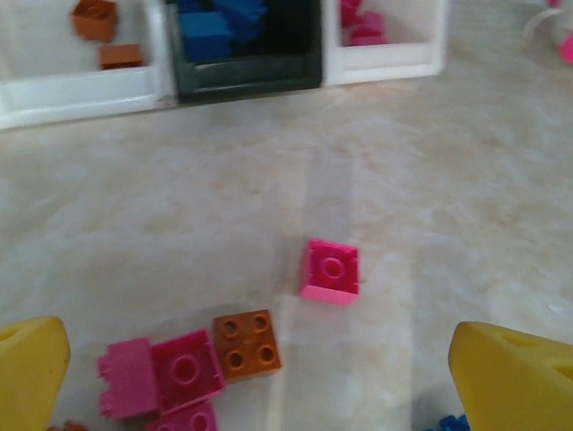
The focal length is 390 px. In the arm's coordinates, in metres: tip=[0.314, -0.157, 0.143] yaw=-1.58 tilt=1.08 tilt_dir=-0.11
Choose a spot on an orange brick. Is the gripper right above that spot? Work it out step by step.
Orange brick: pixel (248, 342)
Where the gripper would land: (214, 400)
Offset right in the picture ≈ 0.016 m
Offset up in the picture ≈ 0.027 m
Picture right, in the arm's axes = (cos(yaw), sin(yaw)) = (cos(-1.58), sin(-1.58)) = (-0.009, -1.000)
Picture up, in the arm's axes = (-sin(yaw), cos(yaw)) = (1.000, -0.009)
Move = offset right × picture right + offset up × picture up = 0.016 × (-0.009, -1.000) + 0.027 × (1.000, -0.009) = (0.027, -0.016) m
Goal = tip + move = (0.314, -0.157) + (0.027, -0.016) = (0.341, -0.173) m
Distance to move = √(0.027² + (-0.016)²) = 0.031 m
Lined up (within 0.02 m)? 0.031 ≥ 0.02, so no
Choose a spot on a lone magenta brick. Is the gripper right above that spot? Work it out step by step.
Lone magenta brick: pixel (330, 271)
Where the gripper would land: (214, 400)
Offset right in the picture ≈ 0.064 m
Offset up in the picture ≈ 0.072 m
Picture right, in the arm's axes = (cos(yaw), sin(yaw)) = (cos(-1.58), sin(-1.58)) = (-0.009, -1.000)
Picture up, in the arm's axes = (-sin(yaw), cos(yaw)) = (1.000, -0.009)
Move = offset right × picture right + offset up × picture up = 0.064 × (-0.009, -1.000) + 0.072 × (1.000, -0.009) = (0.071, -0.065) m
Goal = tip + move = (0.314, -0.157) + (0.071, -0.065) = (0.385, -0.222) m
Distance to move = √(0.071² + (-0.065)²) = 0.096 m
Lined up (within 0.02 m)? 0.096 ≥ 0.02, so no
